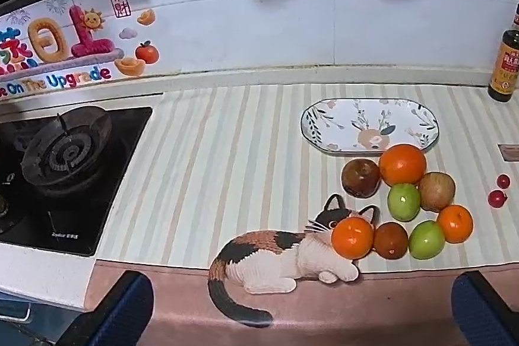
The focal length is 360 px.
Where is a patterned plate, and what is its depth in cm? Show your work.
Pixel: (339, 126)
Opposite edges: (301, 126), (438, 126)
Apparent size = 438 − 301 = 137 px
Real size ≈ 27.7 cm
Distance from the camera = focal length × real size ÷ apparent size = 360 × 27.7 ÷ 137 = 72.8 cm
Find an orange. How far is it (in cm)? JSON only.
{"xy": [454, 219], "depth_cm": 52.7}
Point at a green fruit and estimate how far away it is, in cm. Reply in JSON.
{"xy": [428, 241], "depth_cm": 51.0}
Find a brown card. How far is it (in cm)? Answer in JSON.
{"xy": [513, 152], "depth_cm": 66.7}
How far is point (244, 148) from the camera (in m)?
0.710
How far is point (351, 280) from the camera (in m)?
0.519
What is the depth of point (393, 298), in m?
0.494
